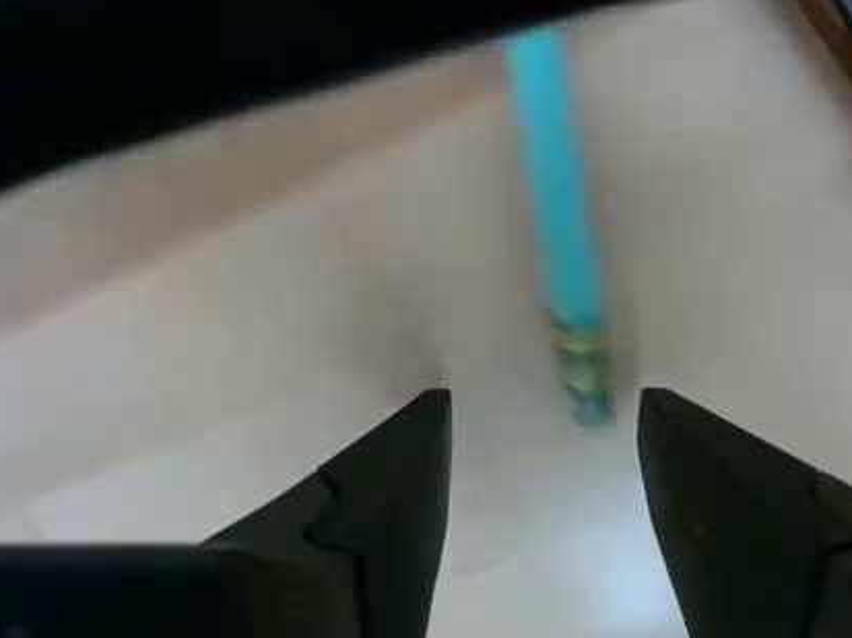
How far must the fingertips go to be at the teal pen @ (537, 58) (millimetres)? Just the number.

56

